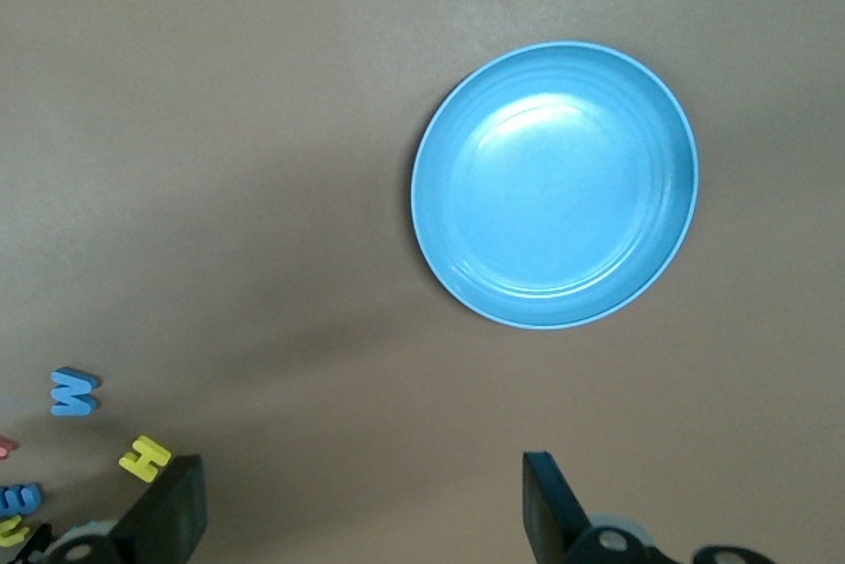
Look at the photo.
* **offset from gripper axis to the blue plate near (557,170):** right: 5 in and up: 4 in
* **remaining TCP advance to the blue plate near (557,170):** 9 in
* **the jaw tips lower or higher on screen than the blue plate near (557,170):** lower
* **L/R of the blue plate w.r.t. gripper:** right
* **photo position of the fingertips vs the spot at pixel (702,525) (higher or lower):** higher
